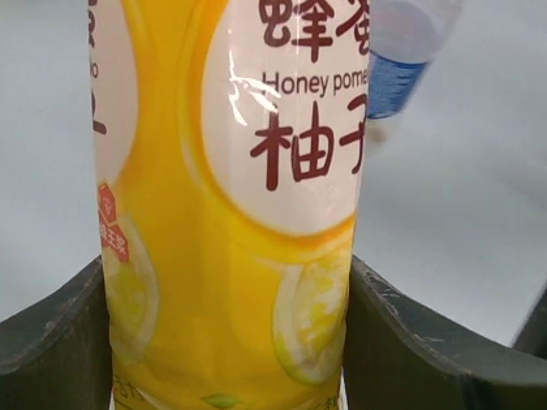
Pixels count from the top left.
Q1. Identify whichever of the spot at pixel x=420, y=67 and the spot at pixel x=434, y=326 lies farther from the camera. Reply in plain English.
A1. In terms of distance to the camera, between the spot at pixel x=420, y=67 and the spot at pixel x=434, y=326 the larger belongs to the spot at pixel x=420, y=67.

Q2. Identify whichever of the spot at pixel x=439, y=275 and the spot at pixel x=298, y=112 lies farther from the camera. Reply in plain English.
A2. In terms of distance to the camera, between the spot at pixel x=439, y=275 and the spot at pixel x=298, y=112 the larger belongs to the spot at pixel x=439, y=275.

Q3. Identify whichever of the spot at pixel x=498, y=59 and the spot at pixel x=136, y=46 lies farther from the camera. Reply in plain English.
A3. In terms of distance to the camera, between the spot at pixel x=498, y=59 and the spot at pixel x=136, y=46 the larger belongs to the spot at pixel x=498, y=59.

Q4. Tell me the distance from the viewpoint to the spot at pixel x=206, y=167. Reply in plain English.
A4. The camera sees the spot at pixel x=206, y=167 at a depth of 3.4 in.

Q5. Find the distance between the spot at pixel x=439, y=275 and the spot at pixel x=420, y=67. Reply in plain English.
A5. The spot at pixel x=439, y=275 and the spot at pixel x=420, y=67 sit about 7.2 in from each other.

